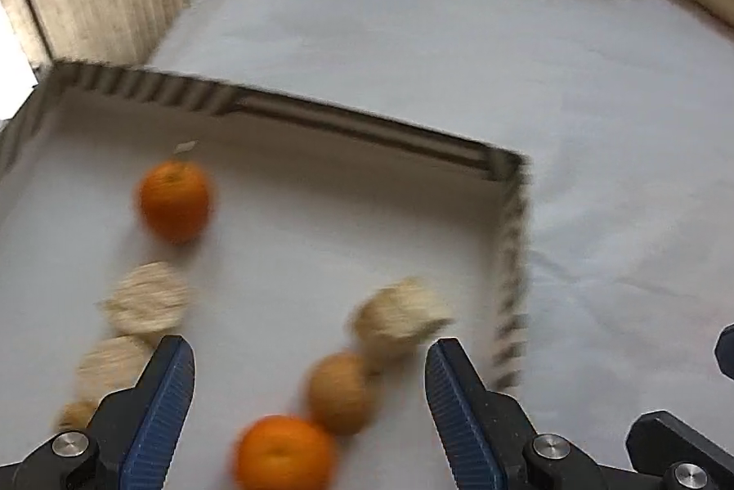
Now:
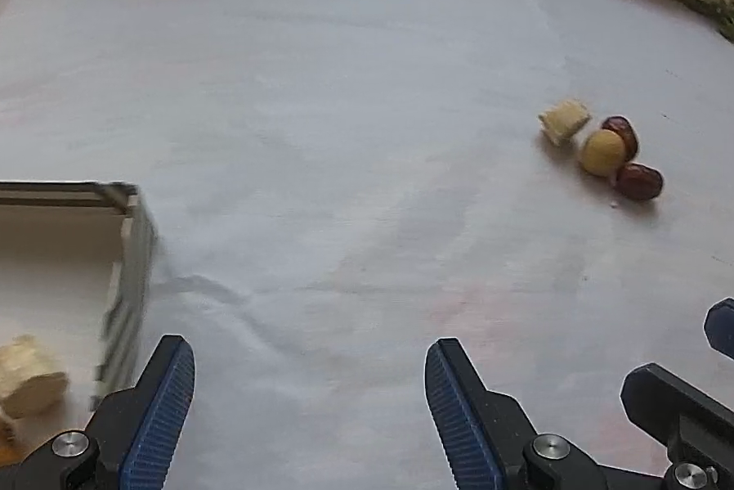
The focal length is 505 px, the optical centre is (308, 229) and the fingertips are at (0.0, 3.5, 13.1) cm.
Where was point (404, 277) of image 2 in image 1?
[677, 285]
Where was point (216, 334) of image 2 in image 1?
[556, 306]
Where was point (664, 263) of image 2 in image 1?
out of view
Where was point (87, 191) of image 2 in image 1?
[473, 149]
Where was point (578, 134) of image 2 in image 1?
out of view
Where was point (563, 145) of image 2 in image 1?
out of view
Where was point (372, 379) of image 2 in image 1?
[660, 363]
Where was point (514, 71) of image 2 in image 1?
[729, 134]
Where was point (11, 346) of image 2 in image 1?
[403, 284]
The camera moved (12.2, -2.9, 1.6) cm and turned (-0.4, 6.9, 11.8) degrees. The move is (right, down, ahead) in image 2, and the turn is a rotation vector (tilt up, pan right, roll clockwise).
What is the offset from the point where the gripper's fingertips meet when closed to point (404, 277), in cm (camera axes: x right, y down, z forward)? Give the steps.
In image 1: (677, 285)
Lens distortion: too large to triangulate
Depth ≈ 20.7 cm
Right of the camera = (x − centre x) × depth ÷ focal length = (404 − 308) × 20.7 ÷ 505 = 3.9 cm
Down from the camera = (y − centre y) × depth ÷ focal length = (277 − 229) × 20.7 ÷ 505 = 2.0 cm
From the fingertips = (right, down, depth) − fingertips = (3.9, 2.0, 20.7) − (0.0, 3.5, 13.1) = (3.9, -1.5, 7.6) cm
Between the fingers? no
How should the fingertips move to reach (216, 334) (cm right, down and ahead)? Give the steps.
In image 1: (556, 306)
Lens distortion: too large to triangulate
Depth ≈ 19.2 cm
Right of the camera = (x − centre x) × depth ÷ focal length = (216 − 308) × 19.2 ÷ 505 = -3.5 cm
Down from the camera = (y − centre y) × depth ÷ focal length = (334 − 229) × 19.2 ÷ 505 = 4.0 cm
From the fingertips = (right, down, depth) − fingertips = (-3.5, 4.0, 19.2) − (0.0, 3.5, 13.1) = (-3.5, 0.5, 6.1) cm
Between the fingers? no
